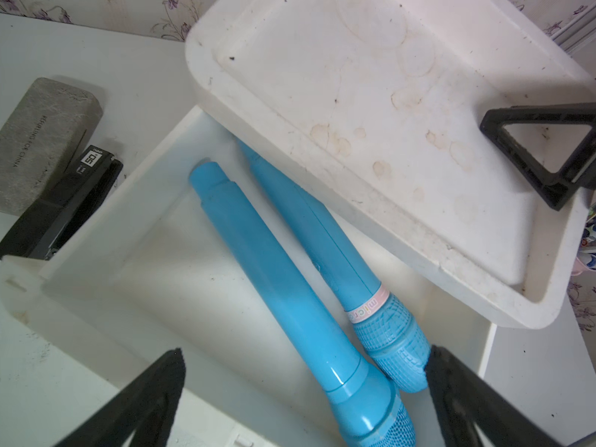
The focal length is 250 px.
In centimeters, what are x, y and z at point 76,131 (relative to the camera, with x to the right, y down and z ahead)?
(-27.0, -10.6, 31.5)

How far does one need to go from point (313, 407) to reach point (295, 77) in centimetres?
22.0

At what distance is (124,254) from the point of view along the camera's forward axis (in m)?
0.170

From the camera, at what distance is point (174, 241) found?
0.190m

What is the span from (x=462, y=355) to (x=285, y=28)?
24.3 centimetres

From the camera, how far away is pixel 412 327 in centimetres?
17.6

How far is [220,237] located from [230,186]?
3.5 centimetres

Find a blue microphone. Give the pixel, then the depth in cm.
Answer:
(282, 278), 17.4 cm

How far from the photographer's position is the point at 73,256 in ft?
0.410

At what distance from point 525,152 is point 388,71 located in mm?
114

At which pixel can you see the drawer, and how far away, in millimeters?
[108, 216], 133 millimeters

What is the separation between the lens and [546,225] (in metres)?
0.173

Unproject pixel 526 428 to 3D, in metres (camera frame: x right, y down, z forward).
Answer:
(0.054, 0.045, 0.057)

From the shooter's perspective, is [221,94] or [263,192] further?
[263,192]

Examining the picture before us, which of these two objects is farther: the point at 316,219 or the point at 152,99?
the point at 152,99

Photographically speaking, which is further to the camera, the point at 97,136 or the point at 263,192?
the point at 97,136

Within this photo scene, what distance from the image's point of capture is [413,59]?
0.629ft

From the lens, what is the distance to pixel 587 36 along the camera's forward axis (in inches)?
19.62

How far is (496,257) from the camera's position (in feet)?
0.544
